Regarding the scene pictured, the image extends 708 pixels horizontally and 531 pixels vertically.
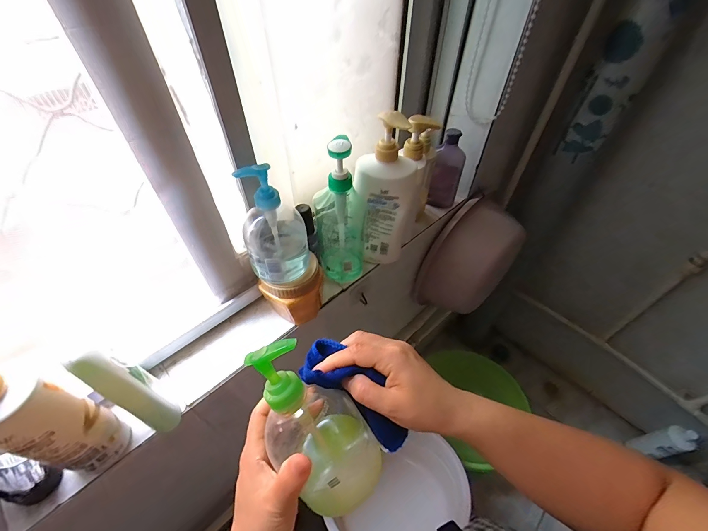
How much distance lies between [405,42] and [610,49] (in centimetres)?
44.1

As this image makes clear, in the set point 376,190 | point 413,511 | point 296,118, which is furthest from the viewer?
point 413,511

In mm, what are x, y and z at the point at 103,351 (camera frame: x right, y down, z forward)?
(-449, 155, 565)

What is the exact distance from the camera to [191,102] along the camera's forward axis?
1.122 ft

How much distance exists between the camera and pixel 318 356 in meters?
0.294

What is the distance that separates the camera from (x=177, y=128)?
34.0 centimetres

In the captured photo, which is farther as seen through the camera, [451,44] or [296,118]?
[451,44]

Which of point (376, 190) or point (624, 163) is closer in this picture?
point (376, 190)

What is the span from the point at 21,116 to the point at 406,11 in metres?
0.522

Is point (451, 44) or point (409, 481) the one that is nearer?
point (451, 44)

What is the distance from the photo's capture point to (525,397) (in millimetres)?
1093

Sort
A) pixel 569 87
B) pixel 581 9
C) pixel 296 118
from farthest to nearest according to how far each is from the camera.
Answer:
pixel 569 87 > pixel 581 9 > pixel 296 118

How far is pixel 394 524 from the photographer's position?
76.3 cm

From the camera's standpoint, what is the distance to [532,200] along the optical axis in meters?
1.111

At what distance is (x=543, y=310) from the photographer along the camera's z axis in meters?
1.227

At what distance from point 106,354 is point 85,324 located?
0.215 ft

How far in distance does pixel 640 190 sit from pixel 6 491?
3.991 ft

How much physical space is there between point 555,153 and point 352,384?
2.779ft

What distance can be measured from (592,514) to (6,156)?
27.41 inches

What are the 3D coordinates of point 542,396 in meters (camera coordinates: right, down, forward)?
(0.875, 0.606, 1.460)

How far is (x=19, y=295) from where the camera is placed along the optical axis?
454 mm

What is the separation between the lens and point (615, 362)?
114.0 cm

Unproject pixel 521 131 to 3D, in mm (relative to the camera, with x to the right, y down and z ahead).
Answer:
(412, -331, 777)
